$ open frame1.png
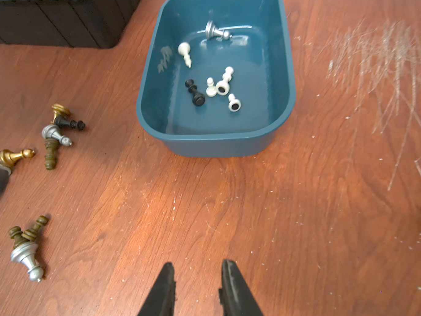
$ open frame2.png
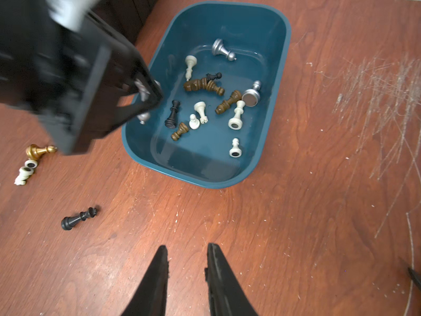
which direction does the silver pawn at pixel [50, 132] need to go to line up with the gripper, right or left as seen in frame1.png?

Right

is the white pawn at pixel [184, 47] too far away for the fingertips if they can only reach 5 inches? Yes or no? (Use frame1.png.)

Yes

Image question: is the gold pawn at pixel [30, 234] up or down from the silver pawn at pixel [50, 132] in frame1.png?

Down

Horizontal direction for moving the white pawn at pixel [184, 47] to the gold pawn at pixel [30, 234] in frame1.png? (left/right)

Left

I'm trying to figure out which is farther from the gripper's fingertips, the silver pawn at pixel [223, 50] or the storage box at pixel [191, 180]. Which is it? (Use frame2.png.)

The silver pawn

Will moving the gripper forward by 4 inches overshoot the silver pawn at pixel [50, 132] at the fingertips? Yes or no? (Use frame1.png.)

No

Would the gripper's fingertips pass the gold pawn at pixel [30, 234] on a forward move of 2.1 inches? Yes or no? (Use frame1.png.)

No

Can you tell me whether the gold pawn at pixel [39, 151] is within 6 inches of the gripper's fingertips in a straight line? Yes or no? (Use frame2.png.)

No

